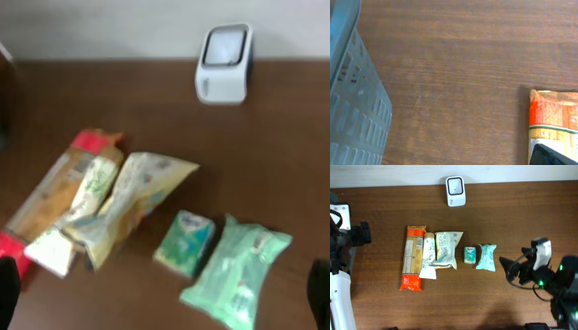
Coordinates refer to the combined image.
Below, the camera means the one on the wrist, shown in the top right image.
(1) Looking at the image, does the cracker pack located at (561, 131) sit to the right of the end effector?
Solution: Yes.
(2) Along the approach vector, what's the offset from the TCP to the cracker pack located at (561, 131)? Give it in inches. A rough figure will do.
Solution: 7 inches.
